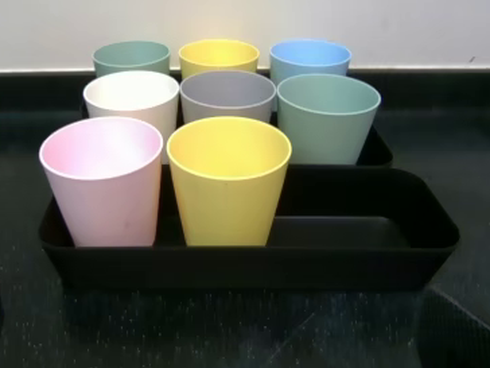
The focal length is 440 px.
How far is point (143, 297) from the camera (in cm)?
28.4
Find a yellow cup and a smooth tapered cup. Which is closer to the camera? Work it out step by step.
Yellow cup: at (229, 151), depth: about 30.1 cm
Smooth tapered cup: at (343, 100), depth: about 35.4 cm
Comparison: 30.1 < 35.4
Answer: yellow cup
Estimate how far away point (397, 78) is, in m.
0.470
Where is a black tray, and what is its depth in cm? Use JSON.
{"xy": [364, 236], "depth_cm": 32.3}
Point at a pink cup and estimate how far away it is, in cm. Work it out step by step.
Location: (101, 151)
Edge pixels: (100, 117), (100, 246)
Span in pixels = 246 - 117 = 129 px
Actual span: about 8.4 cm
Depth = focal length * actual span / span in pixels = 440 * 8.4 / 129 = 28.7 cm
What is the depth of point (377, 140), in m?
0.356
